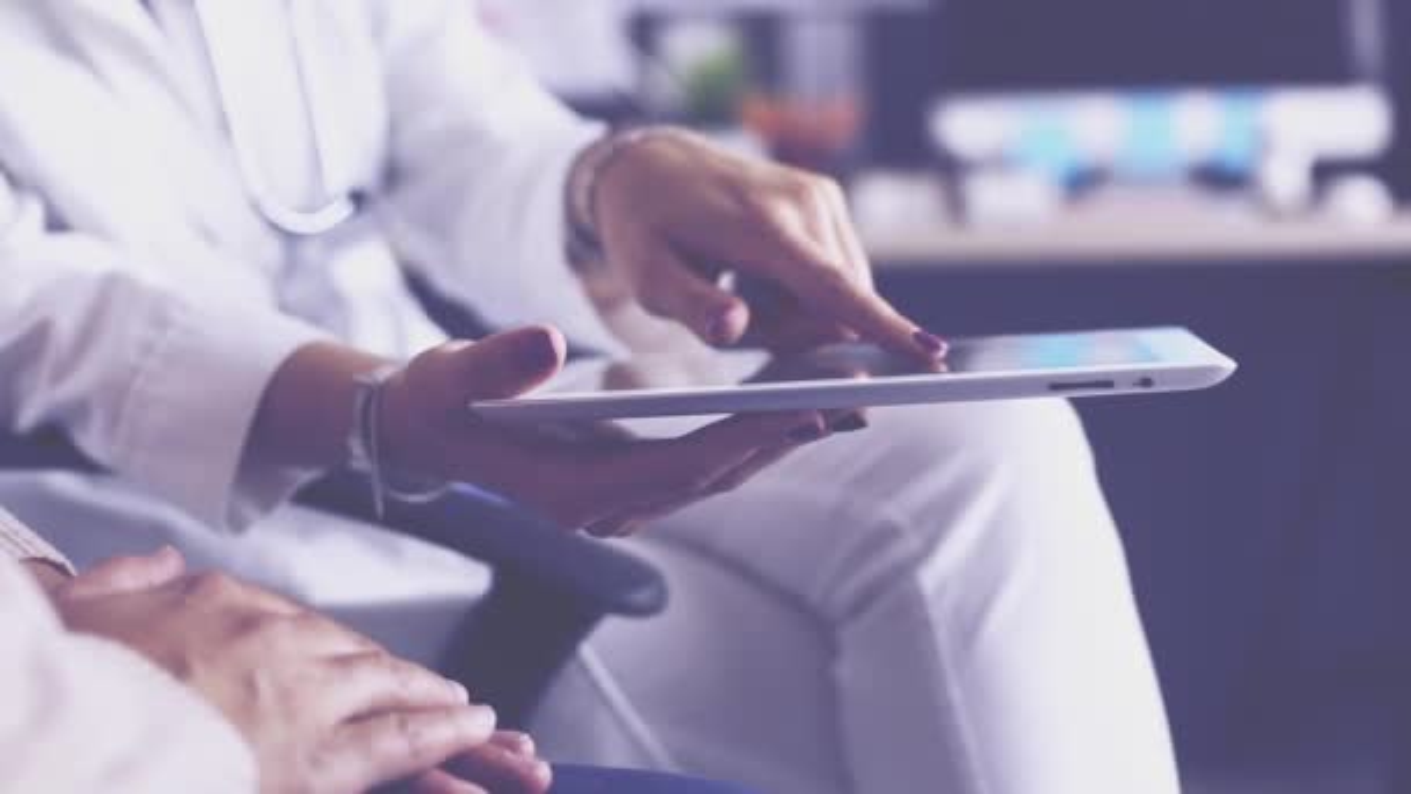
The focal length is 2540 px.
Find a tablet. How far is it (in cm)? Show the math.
Location: (869, 377)
Edge pixels: (472, 405), (1231, 363)
Apparent size = sqrt((1231 - 472)^2 + (405 - 363)^2) = 760 px
Physical size ≈ 23.4 cm
Depth = focal length * physical size / apparent size = 2540 * 23.4 / 760 = 78.2 cm
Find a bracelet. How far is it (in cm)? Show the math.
Location: (372, 446)
Edge pixels: (358, 377), (400, 500)
Apparent size = sqrt((400 - 358)^2 + (500 - 377)^2) = 130 px
Physical size ≈ 4.4 cm
Depth = focal length * physical size / apparent size = 2540 * 4.4 / 130 = 86.0 cm
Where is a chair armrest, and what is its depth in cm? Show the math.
Location: (509, 542)
Edge pixels: (309, 486), (662, 593)
Apparent size = sqrt((662 - 309)^2 + (593 - 486)^2) = 369 px
Physical size ≈ 12.4 cm
Depth = focal length * physical size / apparent size = 2540 * 12.4 / 369 = 85.4 cm
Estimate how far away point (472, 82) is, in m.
1.14
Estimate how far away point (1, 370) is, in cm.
92.6
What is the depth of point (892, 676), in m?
0.87
